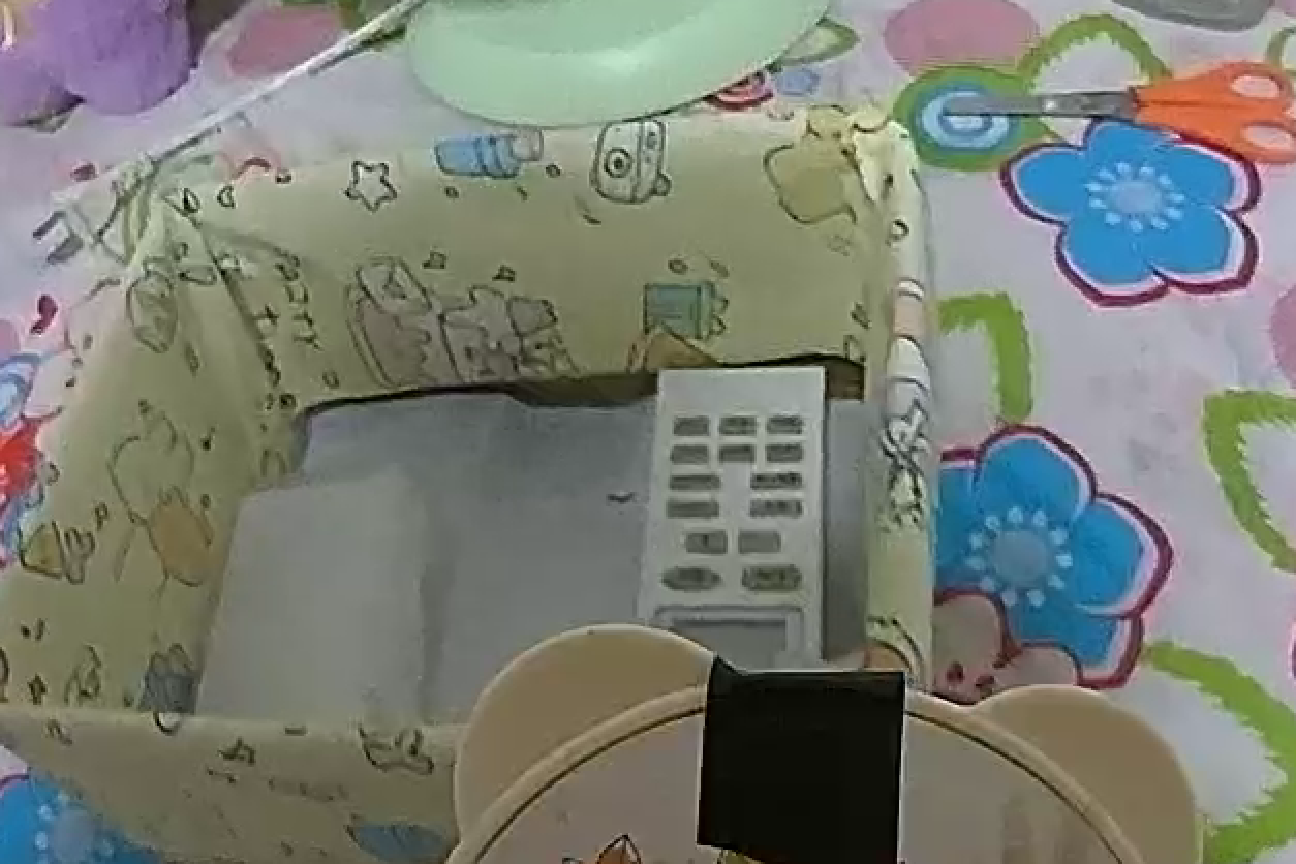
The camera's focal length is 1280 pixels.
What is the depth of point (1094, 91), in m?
0.42
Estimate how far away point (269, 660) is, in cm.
29.0
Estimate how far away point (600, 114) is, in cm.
42.9
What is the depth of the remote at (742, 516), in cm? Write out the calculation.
True size ≈ 4.4 cm
Opposite edges: (645, 516), (827, 516)
Apparent size = 827 - 645 = 182 px
Depth = focal length * true size / apparent size = 1280 * 4.4 / 182 = 30.9 cm
